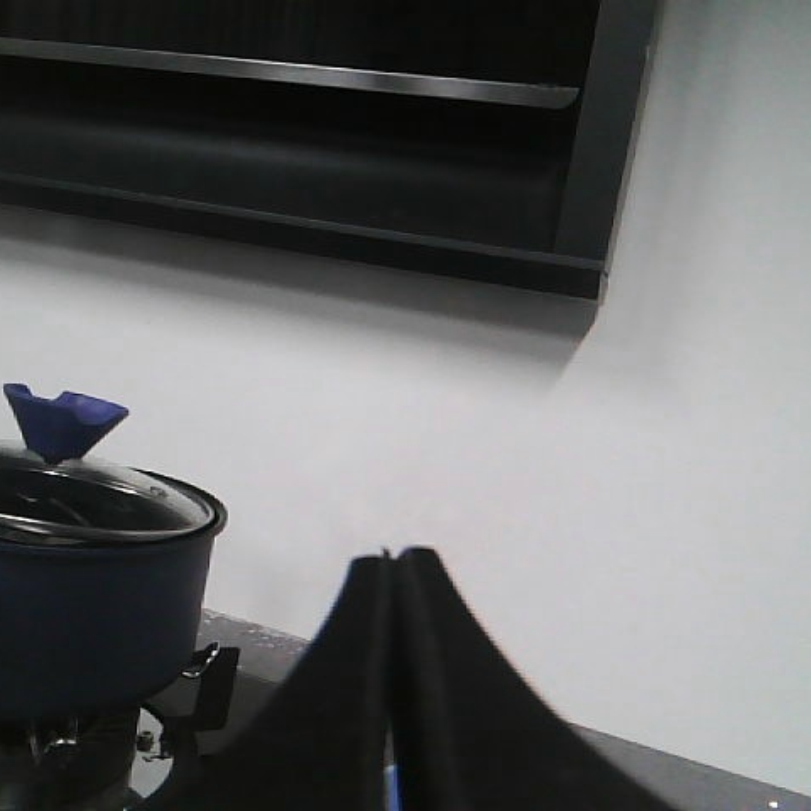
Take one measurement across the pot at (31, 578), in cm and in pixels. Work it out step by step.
Real span ≈ 14.8 cm
Edges: (39, 397), (39, 720)
Apparent span = 720 − 397 = 323 px
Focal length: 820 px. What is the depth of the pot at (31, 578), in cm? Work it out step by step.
Distance = focal length × real span ÷ apparent span = 820 × 14.8 ÷ 323 = 37.6 cm
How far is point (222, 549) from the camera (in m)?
0.704
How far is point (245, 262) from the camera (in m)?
0.694
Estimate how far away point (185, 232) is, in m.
0.640
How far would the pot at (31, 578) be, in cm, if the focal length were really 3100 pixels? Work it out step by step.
Distance = focal length × real span ÷ apparent span = 3100 × 14.8 ÷ 323 = 142.0 cm
